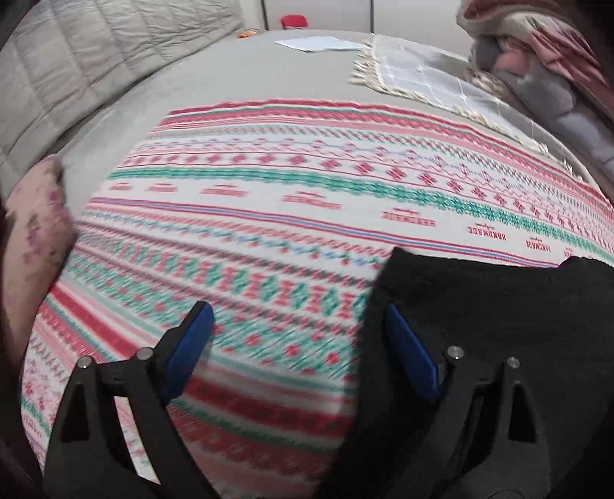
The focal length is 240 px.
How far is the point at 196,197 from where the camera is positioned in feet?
0.549

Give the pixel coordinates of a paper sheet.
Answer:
(319, 43)

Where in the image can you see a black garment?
[491, 346]

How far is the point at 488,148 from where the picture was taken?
18.6 cm

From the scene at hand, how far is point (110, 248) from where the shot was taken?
5.78 inches

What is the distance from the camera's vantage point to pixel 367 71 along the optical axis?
12.17 inches

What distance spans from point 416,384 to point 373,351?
0.108ft

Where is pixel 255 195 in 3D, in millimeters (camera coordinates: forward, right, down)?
(163, -31, -38)

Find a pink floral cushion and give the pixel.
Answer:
(37, 246)

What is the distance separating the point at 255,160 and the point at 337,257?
0.110 metres

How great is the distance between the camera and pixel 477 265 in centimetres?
12.2

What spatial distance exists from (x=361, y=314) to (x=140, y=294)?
5.39 inches

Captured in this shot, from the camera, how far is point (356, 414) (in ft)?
0.294

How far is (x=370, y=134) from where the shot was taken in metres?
0.195

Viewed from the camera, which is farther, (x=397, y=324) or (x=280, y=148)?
(x=280, y=148)

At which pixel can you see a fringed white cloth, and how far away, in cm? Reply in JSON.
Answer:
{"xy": [426, 77], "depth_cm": 30.0}

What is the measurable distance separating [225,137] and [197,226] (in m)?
0.111

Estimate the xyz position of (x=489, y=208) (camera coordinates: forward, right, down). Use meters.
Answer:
(0.146, 0.157, -0.033)

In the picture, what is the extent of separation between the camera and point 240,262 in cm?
13.7

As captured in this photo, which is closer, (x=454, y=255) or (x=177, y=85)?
(x=454, y=255)

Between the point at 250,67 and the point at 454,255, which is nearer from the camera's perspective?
the point at 454,255
